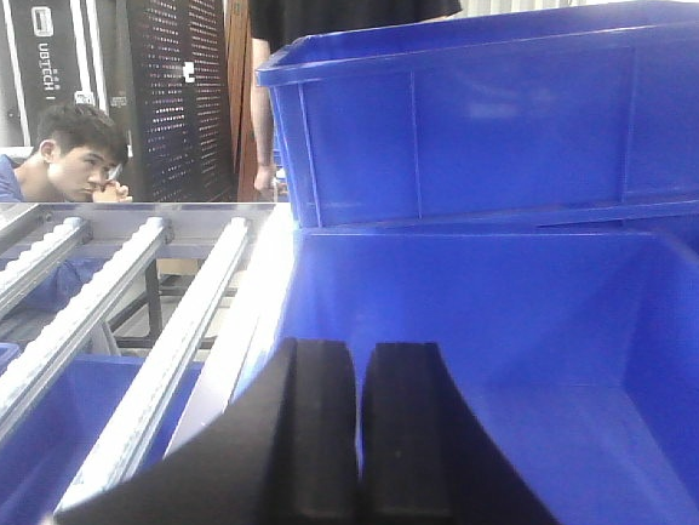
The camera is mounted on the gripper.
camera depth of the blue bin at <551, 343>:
60.1 centimetres.
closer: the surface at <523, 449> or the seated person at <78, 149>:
The surface at <523, 449>.
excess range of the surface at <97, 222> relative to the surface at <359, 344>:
42.4 centimetres.
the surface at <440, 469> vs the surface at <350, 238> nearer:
The surface at <440, 469>.
